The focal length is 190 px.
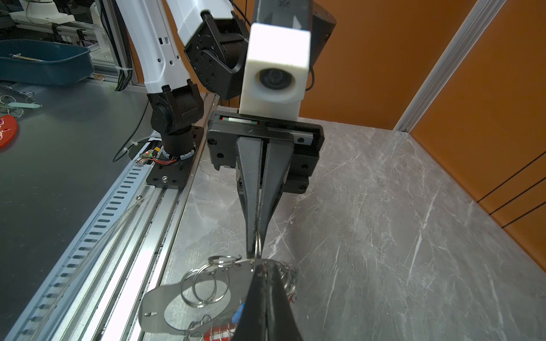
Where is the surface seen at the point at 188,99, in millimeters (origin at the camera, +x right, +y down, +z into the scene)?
(-143, -112, 353)

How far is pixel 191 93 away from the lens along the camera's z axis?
0.36 metres

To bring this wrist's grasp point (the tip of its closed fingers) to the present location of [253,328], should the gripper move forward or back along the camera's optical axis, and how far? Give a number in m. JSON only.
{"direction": "back", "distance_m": 0.034}

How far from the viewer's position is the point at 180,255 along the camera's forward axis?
288 mm

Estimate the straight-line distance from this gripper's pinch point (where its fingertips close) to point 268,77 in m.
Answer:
0.10

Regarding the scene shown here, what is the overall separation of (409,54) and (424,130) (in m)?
0.26

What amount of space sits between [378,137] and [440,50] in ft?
1.04

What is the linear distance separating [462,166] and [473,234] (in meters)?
0.25

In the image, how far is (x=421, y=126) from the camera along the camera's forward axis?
714 millimetres

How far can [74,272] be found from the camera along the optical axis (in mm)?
251

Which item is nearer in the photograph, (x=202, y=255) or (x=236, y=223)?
(x=202, y=255)

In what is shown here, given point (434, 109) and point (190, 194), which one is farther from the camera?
point (434, 109)

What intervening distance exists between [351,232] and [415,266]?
0.378 feet

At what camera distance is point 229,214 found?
1.149 feet

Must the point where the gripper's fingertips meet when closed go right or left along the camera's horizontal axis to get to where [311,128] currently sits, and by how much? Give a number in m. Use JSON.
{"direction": "right", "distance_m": 0.041}

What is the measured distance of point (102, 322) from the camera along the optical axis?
223 mm

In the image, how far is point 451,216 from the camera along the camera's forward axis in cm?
44.5

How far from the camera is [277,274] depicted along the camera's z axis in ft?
0.27

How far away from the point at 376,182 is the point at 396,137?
11.70 inches

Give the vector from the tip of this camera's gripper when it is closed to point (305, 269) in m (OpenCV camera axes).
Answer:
(0.063, 0.106, 0.209)

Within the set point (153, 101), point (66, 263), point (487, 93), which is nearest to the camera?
point (66, 263)

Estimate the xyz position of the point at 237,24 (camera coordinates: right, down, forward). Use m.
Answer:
(-0.037, -0.168, 0.246)

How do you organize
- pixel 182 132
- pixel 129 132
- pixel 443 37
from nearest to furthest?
pixel 182 132 → pixel 129 132 → pixel 443 37

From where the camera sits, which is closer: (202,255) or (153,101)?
(202,255)

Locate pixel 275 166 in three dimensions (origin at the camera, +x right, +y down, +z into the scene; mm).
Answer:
(7, 1, 143)

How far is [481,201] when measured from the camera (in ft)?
1.70

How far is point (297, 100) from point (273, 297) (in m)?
0.09
